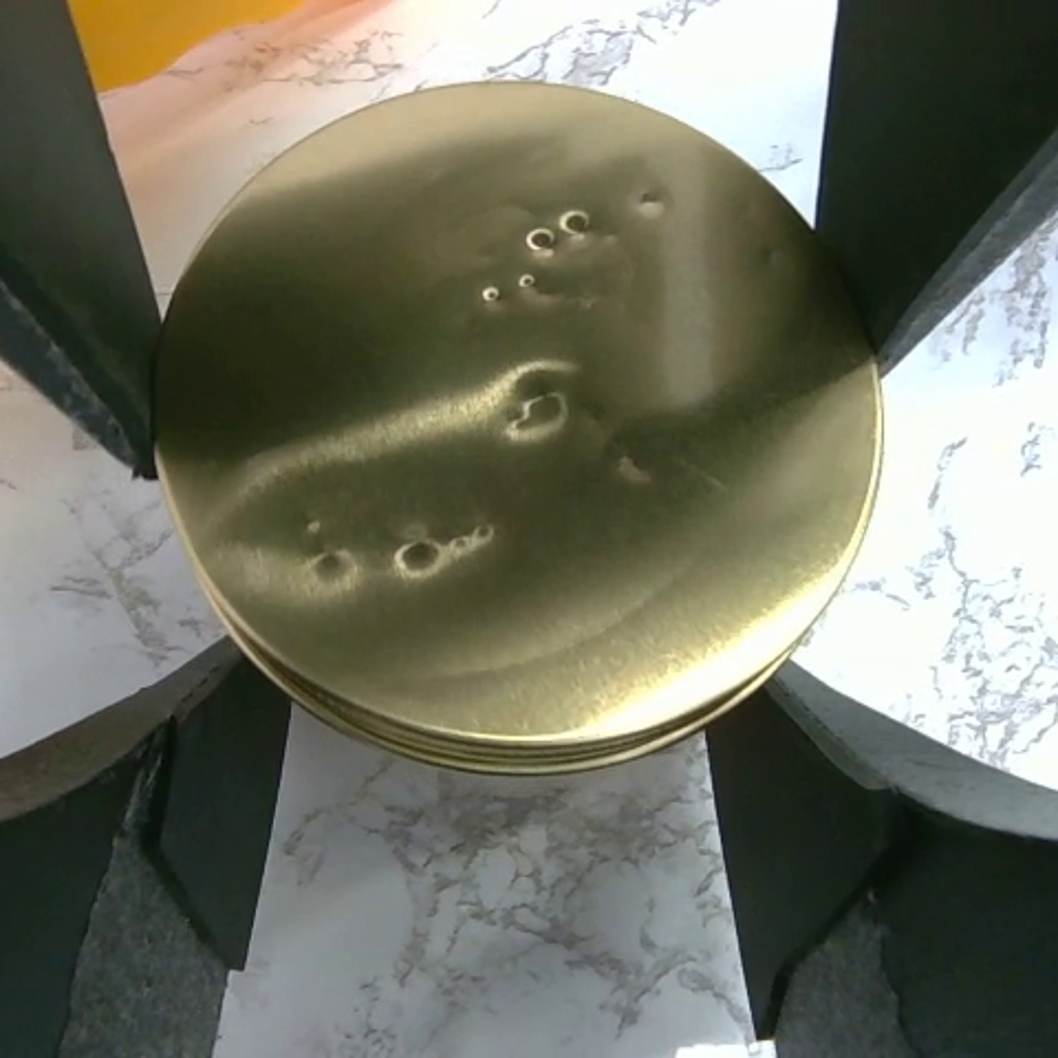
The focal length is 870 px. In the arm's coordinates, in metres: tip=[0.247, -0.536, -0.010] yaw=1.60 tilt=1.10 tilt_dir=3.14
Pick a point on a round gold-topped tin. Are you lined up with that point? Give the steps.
Round gold-topped tin: pixel (521, 384)
Spot straight below the gripper: (496, 640)
Offset right in the picture ~ 0.000 m
Offset up in the picture ~ 0.022 m
Picture right, in the arm's axes = (cos(yaw), sin(yaw)) = (cos(1.60), sin(1.60)) = (-0.029, 1.000)
Picture up, in the arm's axes = (-sin(yaw), cos(yaw)) = (-1.000, -0.029)
Move = offset right * picture right + offset up * picture up = 0.000 * (-0.029, 1.000) + 0.022 * (-1.000, -0.029) = (-0.022, -0.001) m
Goal = tip + move = (0.247, -0.536) + (-0.022, -0.001) = (0.225, -0.537) m
Length of the move = sqrt((-0.022)**2 + (-0.001)**2) = 0.022 m
Lined up (within 0.02 m)? 0.022 >= 0.02, so no
